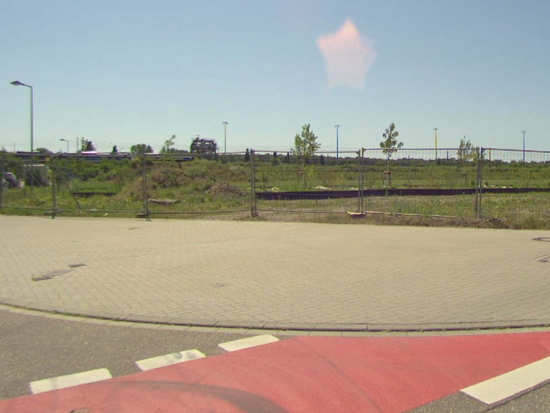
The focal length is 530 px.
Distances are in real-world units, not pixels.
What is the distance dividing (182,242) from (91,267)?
261 cm

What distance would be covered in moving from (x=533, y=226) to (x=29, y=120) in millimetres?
35238

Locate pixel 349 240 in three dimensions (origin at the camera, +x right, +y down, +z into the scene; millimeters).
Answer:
(1531, 659, 10605)

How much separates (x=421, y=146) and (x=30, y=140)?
105 feet

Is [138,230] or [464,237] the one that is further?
[138,230]

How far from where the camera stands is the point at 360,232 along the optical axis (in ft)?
38.6

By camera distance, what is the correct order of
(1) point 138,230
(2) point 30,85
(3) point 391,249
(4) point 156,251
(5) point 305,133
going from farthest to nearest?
(5) point 305,133, (2) point 30,85, (1) point 138,230, (4) point 156,251, (3) point 391,249

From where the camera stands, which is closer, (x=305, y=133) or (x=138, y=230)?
(x=138, y=230)

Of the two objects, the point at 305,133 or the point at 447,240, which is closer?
the point at 447,240

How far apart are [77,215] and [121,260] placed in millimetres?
9203

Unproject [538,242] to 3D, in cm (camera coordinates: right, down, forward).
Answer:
(501, 68, 952)

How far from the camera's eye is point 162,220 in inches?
614

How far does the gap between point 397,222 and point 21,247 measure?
28.3 ft

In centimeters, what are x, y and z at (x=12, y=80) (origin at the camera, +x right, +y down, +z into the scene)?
(-1757, -830, 3780)

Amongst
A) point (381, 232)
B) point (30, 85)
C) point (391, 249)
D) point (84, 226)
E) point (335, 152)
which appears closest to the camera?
point (391, 249)

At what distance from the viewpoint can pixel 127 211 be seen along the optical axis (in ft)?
58.7

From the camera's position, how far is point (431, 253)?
8593 mm

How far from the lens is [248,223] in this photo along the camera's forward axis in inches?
554

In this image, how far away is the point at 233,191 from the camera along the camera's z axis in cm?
2547

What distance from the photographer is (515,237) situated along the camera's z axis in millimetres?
10276

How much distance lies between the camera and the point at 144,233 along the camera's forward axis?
13136mm

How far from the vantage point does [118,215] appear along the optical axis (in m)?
17.1

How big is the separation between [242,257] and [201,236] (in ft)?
10.9
